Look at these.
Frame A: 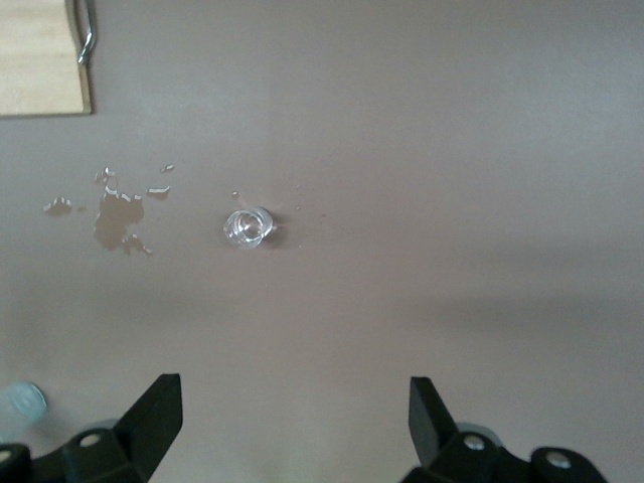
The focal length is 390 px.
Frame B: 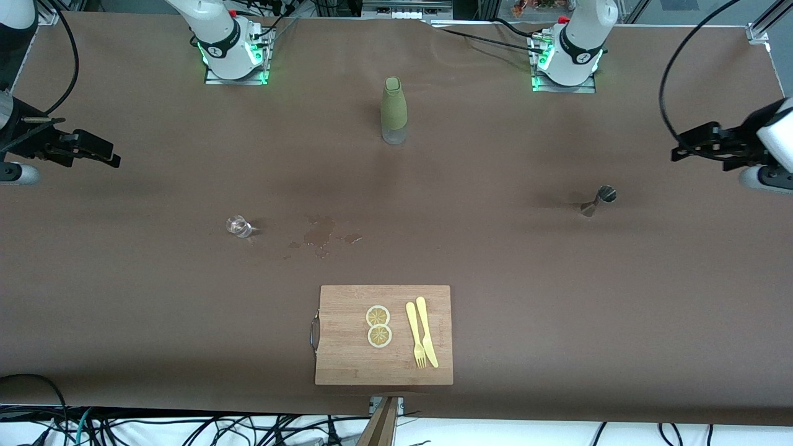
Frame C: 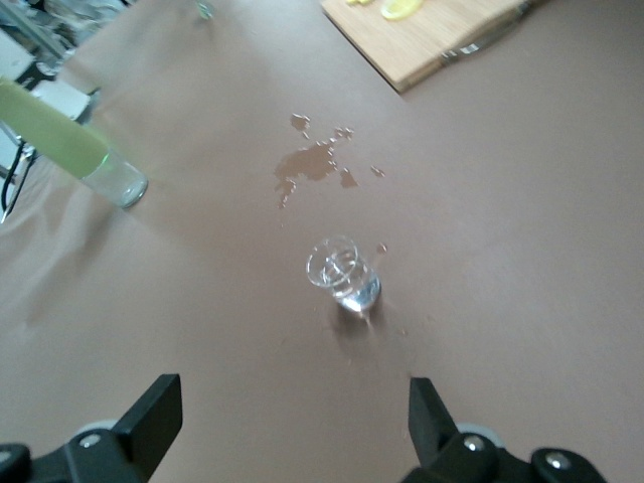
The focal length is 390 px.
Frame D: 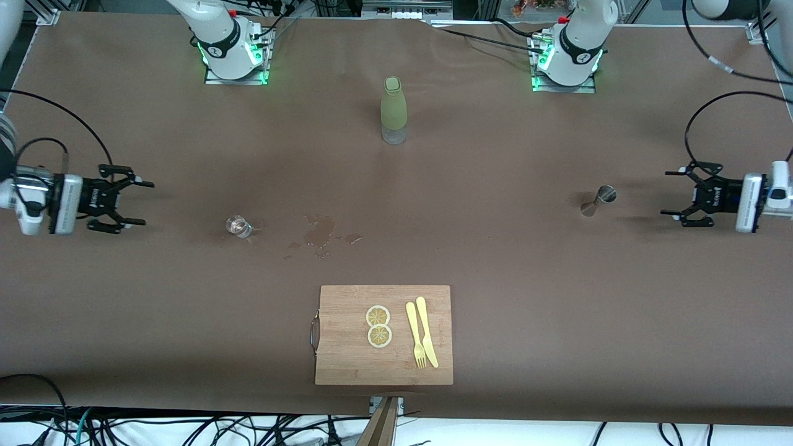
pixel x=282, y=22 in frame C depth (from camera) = 30 in
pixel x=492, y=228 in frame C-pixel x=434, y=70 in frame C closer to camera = pixel x=492, y=228 in frame C
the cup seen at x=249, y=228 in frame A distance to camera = 21 in
